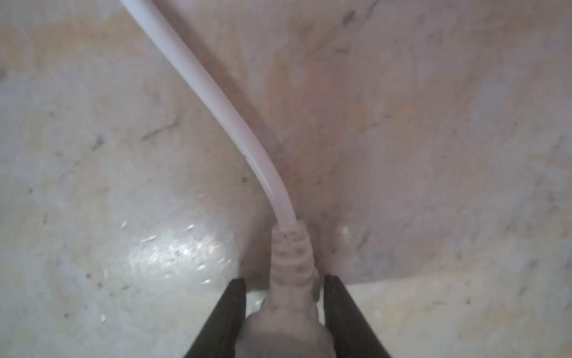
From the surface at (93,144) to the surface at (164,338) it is 0.08 meters.
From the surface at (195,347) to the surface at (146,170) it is 0.06 meters.
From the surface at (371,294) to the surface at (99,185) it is 0.12 meters.
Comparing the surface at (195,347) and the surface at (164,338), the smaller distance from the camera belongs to the surface at (195,347).
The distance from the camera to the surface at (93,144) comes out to 0.08 meters.
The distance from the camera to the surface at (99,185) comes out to 0.09 meters.
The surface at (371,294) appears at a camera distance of 0.11 meters.
